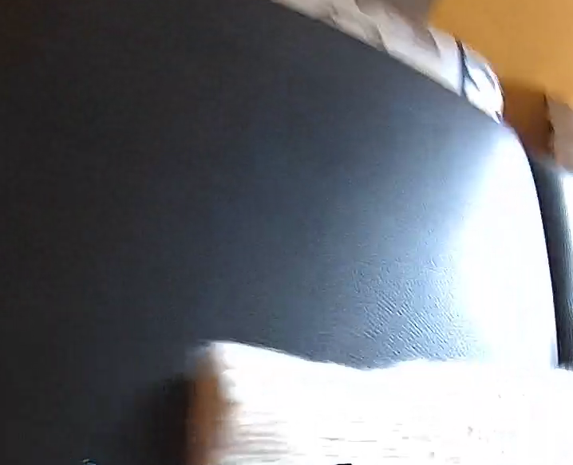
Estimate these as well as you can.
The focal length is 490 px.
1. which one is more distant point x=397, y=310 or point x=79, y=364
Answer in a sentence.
Ranking point x=397, y=310 and point x=79, y=364 by depth, the farther comes out as point x=397, y=310.
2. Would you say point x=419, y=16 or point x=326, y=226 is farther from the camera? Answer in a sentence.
Depth comparison of point x=419, y=16 and point x=326, y=226: the farther is point x=419, y=16.
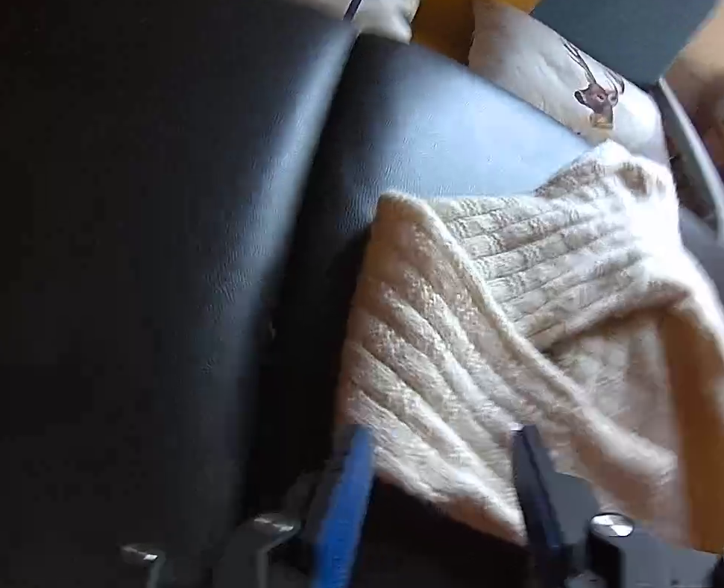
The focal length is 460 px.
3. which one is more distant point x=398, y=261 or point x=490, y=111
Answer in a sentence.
Ranking point x=398, y=261 and point x=490, y=111 by depth, the farther comes out as point x=490, y=111.
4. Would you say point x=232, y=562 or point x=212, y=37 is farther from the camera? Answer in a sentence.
Depth comparison of point x=232, y=562 and point x=212, y=37: the farther is point x=212, y=37.
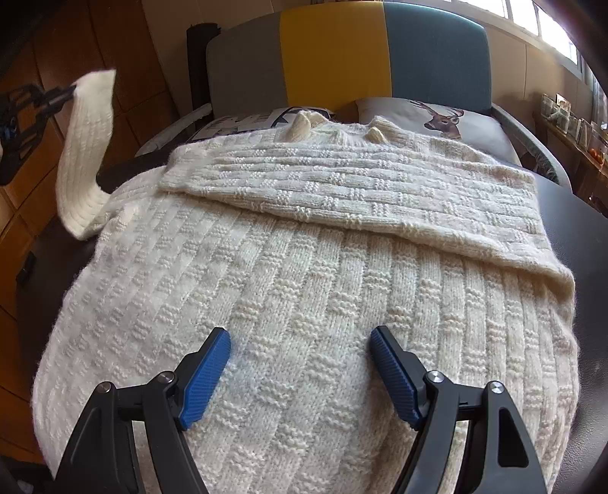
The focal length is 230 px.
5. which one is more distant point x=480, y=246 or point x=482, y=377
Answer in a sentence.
Ranking point x=480, y=246 and point x=482, y=377 by depth, the farther comes out as point x=480, y=246.
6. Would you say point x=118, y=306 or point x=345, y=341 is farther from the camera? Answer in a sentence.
Depth comparison of point x=118, y=306 and point x=345, y=341: the farther is point x=118, y=306.
